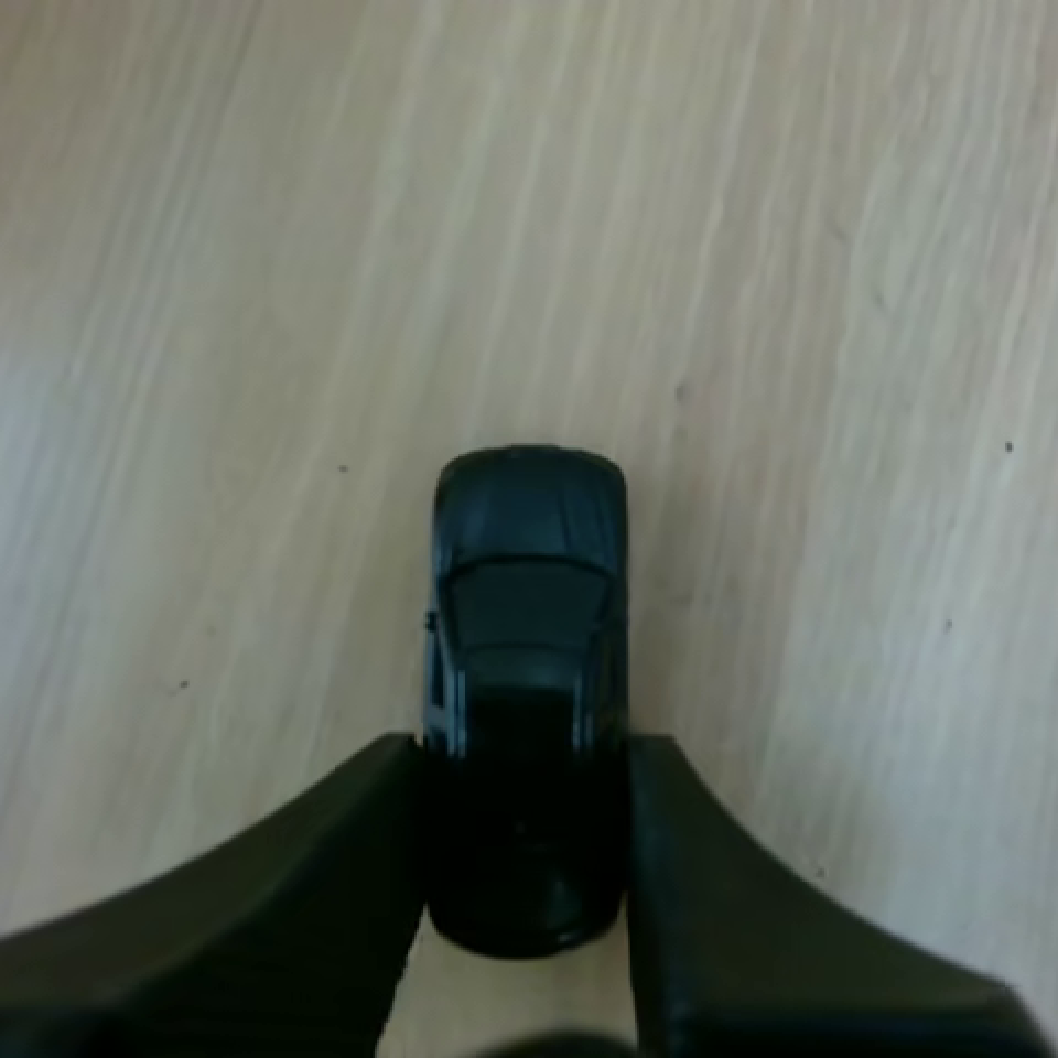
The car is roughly 25 millimeters across.
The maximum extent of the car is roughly 66 millimeters.
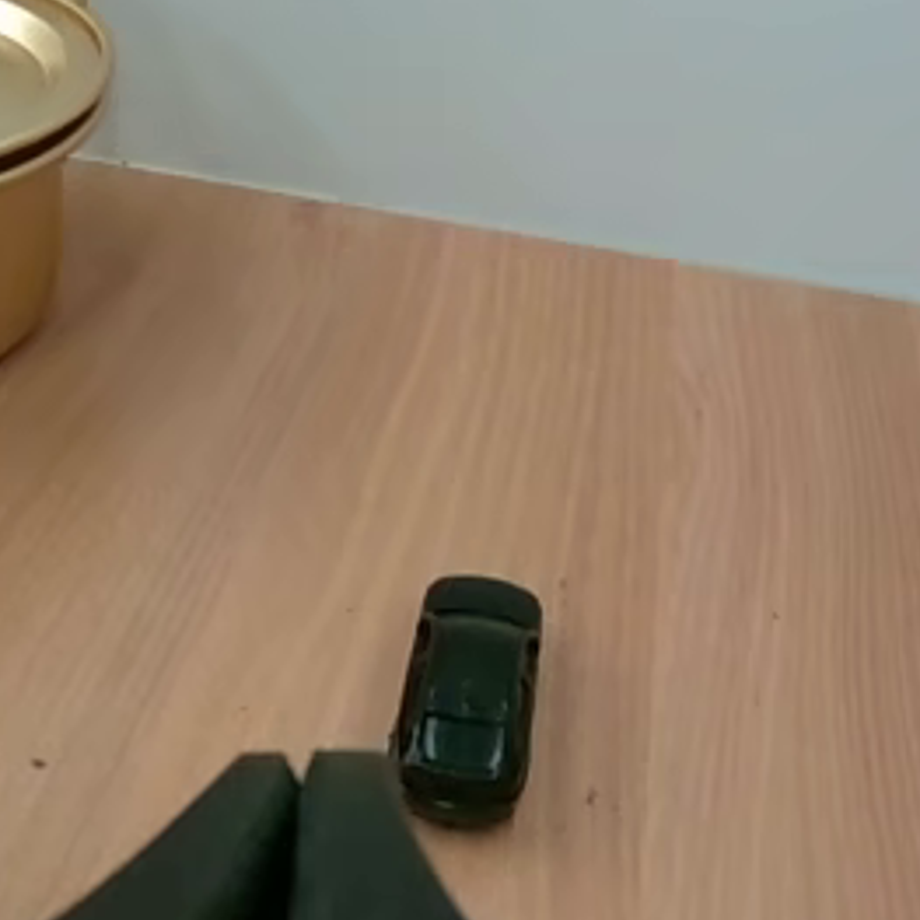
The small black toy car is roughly 26 millimeters across.
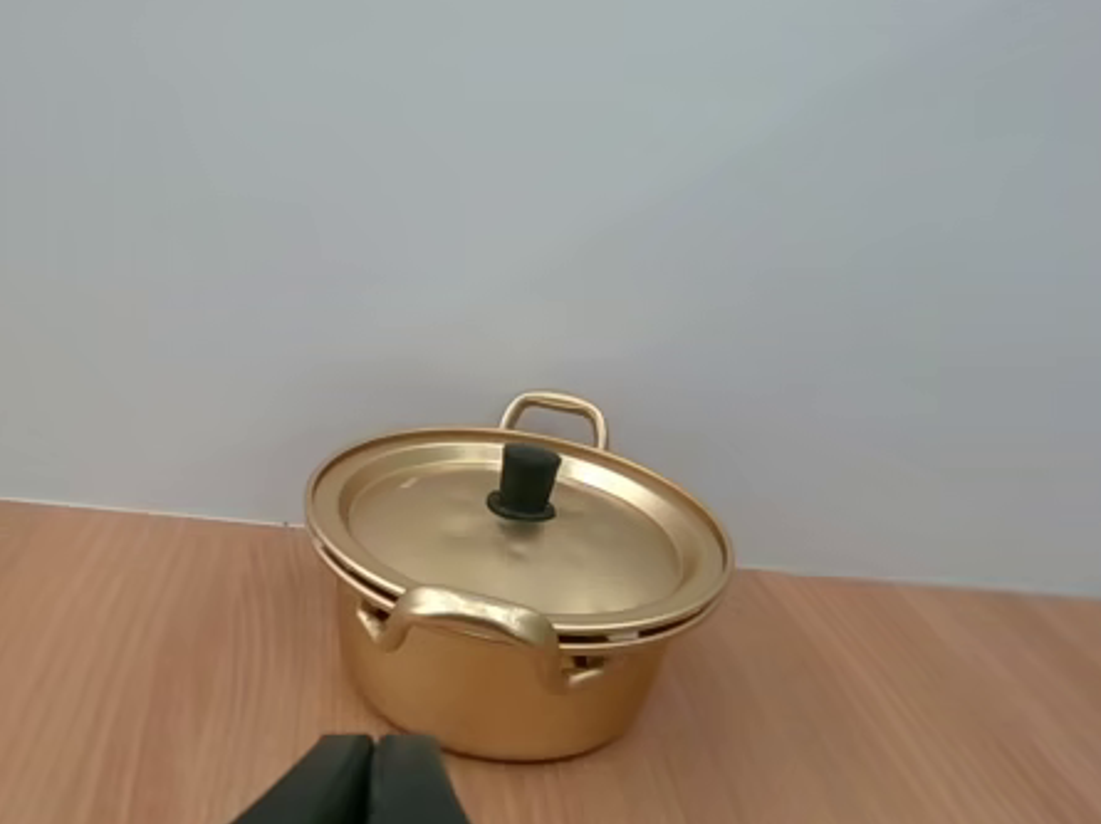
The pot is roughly 162 millimeters across.
